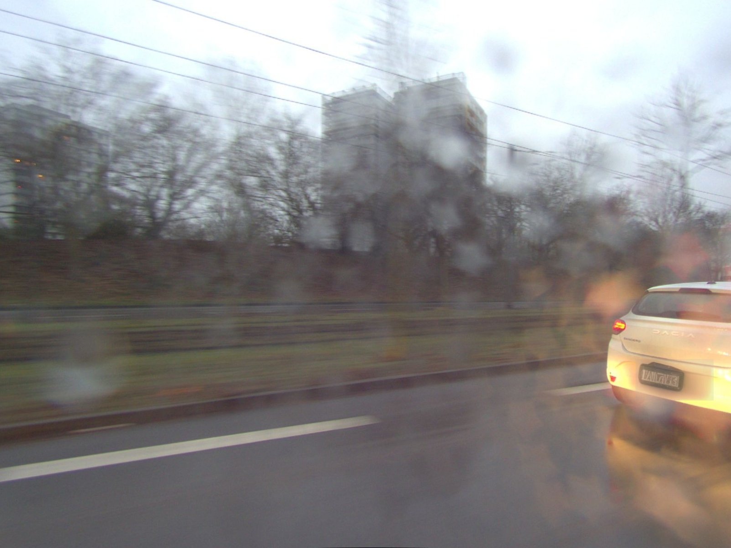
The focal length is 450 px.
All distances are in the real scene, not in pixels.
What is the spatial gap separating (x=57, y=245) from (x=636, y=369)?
29285 mm

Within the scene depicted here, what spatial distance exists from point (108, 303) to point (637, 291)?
21.6 metres

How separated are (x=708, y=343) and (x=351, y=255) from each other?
33.4 meters

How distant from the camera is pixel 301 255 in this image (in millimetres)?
30259

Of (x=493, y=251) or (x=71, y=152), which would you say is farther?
(x=493, y=251)

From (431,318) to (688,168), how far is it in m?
8.35

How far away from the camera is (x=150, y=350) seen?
7656mm

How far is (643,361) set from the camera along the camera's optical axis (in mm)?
4221

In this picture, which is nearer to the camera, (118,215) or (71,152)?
(71,152)

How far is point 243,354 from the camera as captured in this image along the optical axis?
762 cm

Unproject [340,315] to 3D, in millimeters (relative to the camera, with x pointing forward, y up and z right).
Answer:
(15771, -1386, -867)

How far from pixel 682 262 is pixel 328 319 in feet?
33.7

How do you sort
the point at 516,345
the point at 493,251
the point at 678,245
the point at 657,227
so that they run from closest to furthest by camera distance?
the point at 516,345 → the point at 678,245 → the point at 657,227 → the point at 493,251

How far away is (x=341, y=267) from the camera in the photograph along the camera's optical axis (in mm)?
34293

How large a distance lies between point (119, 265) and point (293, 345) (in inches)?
843

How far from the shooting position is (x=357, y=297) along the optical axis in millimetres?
27979

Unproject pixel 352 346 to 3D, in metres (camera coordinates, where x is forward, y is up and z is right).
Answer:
(8.57, -1.34, -0.25)

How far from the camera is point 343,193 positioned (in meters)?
28.9

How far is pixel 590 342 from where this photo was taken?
15.6ft

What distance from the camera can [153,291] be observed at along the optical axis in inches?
948

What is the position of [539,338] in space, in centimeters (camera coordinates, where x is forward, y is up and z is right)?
(1001, -139, 391)

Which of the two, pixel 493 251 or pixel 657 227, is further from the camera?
pixel 493 251

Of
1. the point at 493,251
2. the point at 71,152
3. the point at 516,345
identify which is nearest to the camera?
the point at 516,345
